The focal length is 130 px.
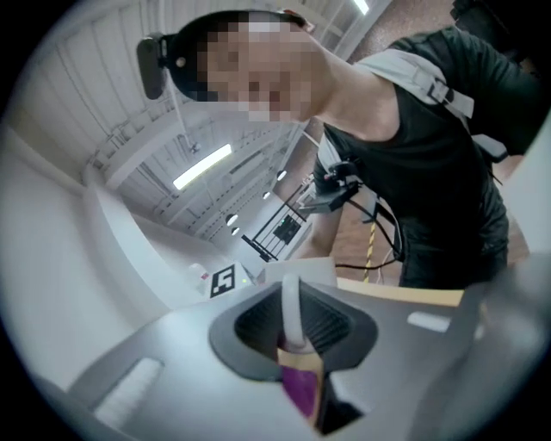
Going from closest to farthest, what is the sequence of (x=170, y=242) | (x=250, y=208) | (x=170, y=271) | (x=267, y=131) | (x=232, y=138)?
(x=170, y=271)
(x=170, y=242)
(x=232, y=138)
(x=267, y=131)
(x=250, y=208)

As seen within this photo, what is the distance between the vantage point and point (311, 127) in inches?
151.66

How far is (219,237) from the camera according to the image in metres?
4.388

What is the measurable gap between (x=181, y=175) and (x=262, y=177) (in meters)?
3.543

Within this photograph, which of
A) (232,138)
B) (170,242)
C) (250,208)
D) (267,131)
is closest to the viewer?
(170,242)

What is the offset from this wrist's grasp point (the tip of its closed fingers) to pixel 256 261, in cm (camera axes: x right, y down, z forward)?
(-83.4, 138.5, 410.5)

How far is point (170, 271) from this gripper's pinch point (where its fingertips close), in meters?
1.470

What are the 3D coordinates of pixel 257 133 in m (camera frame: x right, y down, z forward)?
(-0.684, -2.467, 3.333)

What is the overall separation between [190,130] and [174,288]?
223.5 cm

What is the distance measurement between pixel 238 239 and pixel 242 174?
222.4 centimetres

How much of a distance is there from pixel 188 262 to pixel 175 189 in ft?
5.037

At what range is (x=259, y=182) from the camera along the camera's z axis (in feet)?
16.031

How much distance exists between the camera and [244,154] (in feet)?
10.898

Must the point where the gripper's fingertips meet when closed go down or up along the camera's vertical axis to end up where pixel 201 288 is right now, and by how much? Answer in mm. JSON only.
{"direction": "down", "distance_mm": 741}

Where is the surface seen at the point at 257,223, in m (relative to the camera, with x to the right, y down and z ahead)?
(-0.828, 0.161, 4.494)

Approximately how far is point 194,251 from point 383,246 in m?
3.682

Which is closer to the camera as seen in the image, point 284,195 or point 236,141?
point 236,141

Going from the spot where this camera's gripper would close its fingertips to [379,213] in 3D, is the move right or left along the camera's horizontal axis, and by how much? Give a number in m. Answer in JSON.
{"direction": "right", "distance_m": 0.472}

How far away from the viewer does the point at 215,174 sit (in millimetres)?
2962

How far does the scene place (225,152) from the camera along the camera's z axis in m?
2.000

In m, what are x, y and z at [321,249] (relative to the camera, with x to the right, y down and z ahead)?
(0.117, 0.089, 0.365)

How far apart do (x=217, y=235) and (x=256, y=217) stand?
5.262 feet

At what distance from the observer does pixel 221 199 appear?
4162 mm

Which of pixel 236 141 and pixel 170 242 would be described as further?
pixel 236 141

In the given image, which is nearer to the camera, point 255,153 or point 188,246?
point 188,246

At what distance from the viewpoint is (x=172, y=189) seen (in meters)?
2.194

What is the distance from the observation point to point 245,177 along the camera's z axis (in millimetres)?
4484
